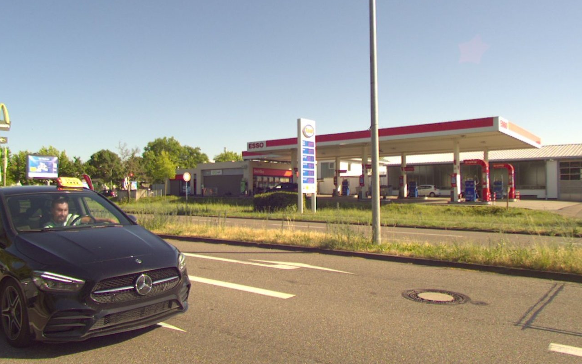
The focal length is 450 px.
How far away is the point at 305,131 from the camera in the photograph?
104ft

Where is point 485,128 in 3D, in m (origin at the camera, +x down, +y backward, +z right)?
(-3.60, -32.52, 13.35)

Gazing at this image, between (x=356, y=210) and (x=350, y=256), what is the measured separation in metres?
24.9

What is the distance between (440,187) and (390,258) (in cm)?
5190

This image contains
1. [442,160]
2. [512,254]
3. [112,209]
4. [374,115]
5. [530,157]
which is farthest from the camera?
[442,160]

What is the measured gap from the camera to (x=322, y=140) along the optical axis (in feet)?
132

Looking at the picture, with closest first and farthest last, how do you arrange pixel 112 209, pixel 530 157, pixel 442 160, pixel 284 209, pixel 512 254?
pixel 112 209 < pixel 512 254 < pixel 284 209 < pixel 530 157 < pixel 442 160

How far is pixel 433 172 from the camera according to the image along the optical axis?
192ft

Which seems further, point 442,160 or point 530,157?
point 442,160

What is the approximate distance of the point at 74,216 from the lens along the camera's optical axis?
6059mm

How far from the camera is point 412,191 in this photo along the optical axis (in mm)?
48110

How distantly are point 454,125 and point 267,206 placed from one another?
48.0 ft

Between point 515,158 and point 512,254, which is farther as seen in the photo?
point 515,158

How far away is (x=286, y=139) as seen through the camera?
42.7 m

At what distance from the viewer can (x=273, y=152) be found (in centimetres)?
4708

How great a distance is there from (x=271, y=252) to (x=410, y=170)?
40276 mm

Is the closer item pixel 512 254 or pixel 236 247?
pixel 512 254

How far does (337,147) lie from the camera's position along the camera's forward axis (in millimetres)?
42648

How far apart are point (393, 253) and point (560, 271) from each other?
9.17 feet

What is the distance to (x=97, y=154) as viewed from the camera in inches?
2775

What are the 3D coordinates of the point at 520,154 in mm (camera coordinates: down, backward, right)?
(-3074, -55325, 26578)

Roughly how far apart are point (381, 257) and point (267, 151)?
3554 cm

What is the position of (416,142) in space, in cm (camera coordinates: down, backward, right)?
(-320, -3876, 1043)
